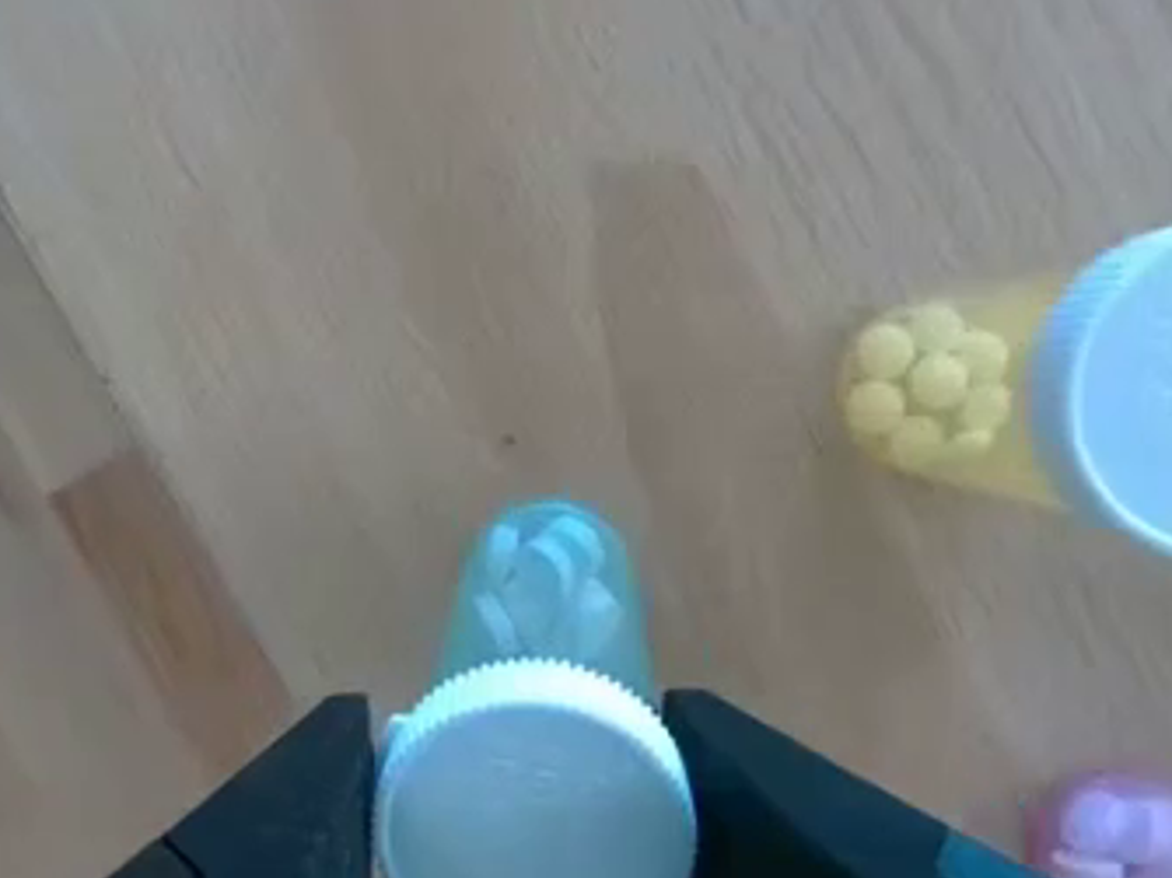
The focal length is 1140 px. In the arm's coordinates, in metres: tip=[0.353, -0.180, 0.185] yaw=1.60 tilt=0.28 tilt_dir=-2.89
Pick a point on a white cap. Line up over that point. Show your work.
White cap: at (530, 816)
Spot straight below the gripper: (534, 734)
Error right in the picture ≈ -0.001 m
Error up in the picture ≈ -0.001 m
Picture right, in the arm's axes = (cos(yaw), sin(yaw)) = (cos(1.60), sin(1.60)) = (-0.029, 1.000)
Picture up, in the arm's axes = (-sin(yaw), cos(yaw)) = (-1.000, -0.029)
Move = error right × picture right + error up × picture up = -0.001 × (-0.029, 1.000) + (-0.001) × (-1.000, -0.029) = (0.001, -0.001) m
Goal = tip + move = (0.353, -0.180) + (0.001, -0.001) = (0.354, -0.181) m
Length of the move = √(0.001² + (-0.001)²) = 0.001 m
Already lined up (within 0.02 m)? 0.001 < 0.02, so yes
